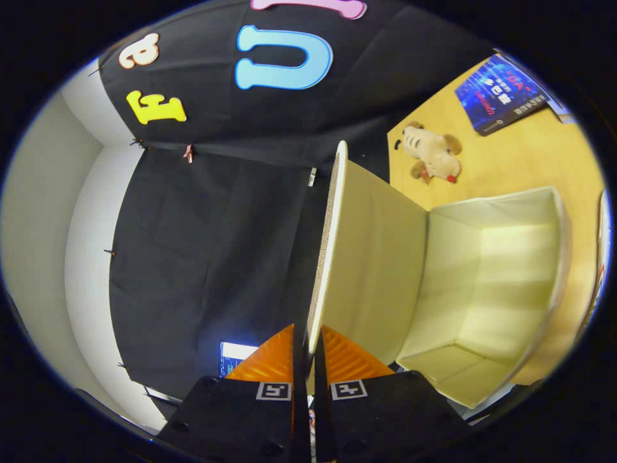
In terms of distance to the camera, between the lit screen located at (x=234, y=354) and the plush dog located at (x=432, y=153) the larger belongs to the lit screen.
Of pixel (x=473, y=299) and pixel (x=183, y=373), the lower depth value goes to pixel (x=473, y=299).
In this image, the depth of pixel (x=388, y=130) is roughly 776 millimetres.
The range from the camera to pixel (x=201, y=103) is 671 millimetres.
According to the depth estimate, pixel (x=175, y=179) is 1000 millimetres from the camera.
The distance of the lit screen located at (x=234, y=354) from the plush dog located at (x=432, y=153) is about 1187 millimetres.
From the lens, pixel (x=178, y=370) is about 765 millimetres away.
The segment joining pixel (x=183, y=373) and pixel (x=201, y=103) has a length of 1594 millimetres.
